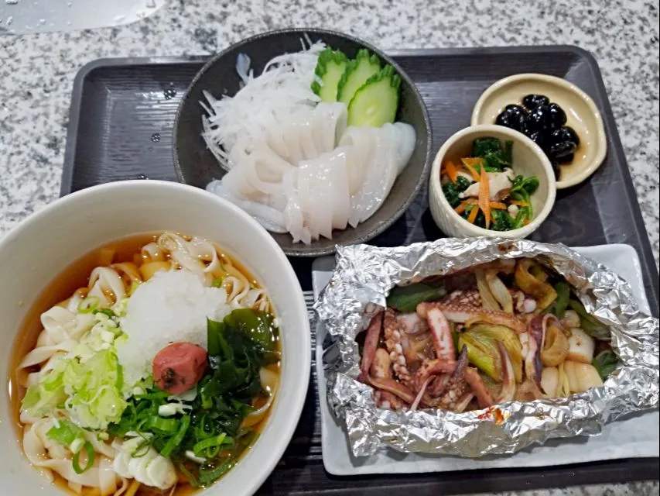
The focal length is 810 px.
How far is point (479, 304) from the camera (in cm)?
53.3
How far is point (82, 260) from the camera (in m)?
0.47
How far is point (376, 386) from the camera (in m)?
0.50
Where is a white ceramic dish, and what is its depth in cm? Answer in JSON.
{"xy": [544, 455], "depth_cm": 50.9}
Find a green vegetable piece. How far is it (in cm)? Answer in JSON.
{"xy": [376, 100], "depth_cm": 57.1}
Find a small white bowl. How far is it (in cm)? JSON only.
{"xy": [566, 101], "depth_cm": 61.3}
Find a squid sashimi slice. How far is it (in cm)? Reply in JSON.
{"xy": [376, 177], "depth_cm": 56.4}
